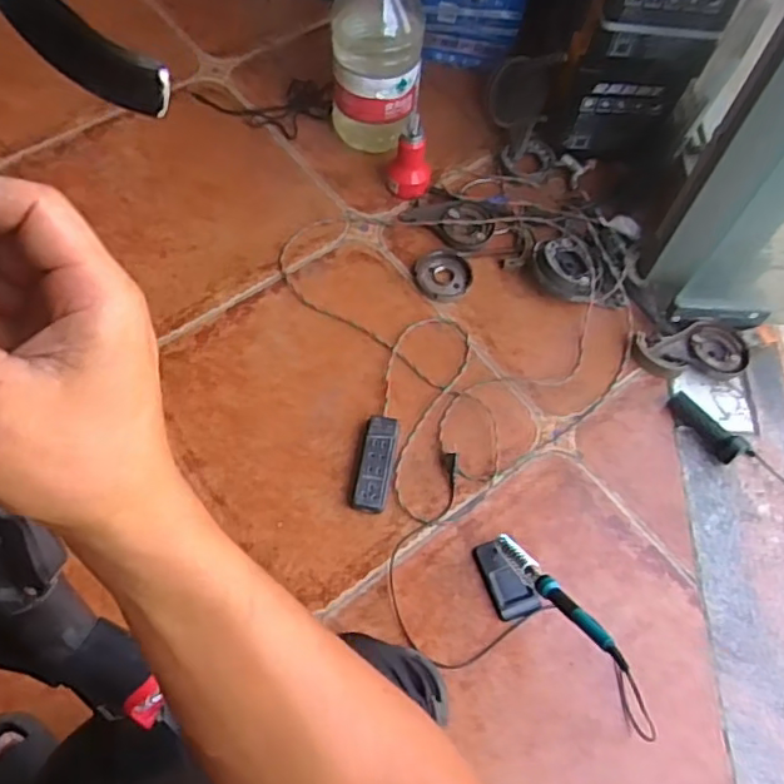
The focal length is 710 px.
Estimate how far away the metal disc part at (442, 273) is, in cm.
118.3
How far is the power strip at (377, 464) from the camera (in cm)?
101.5
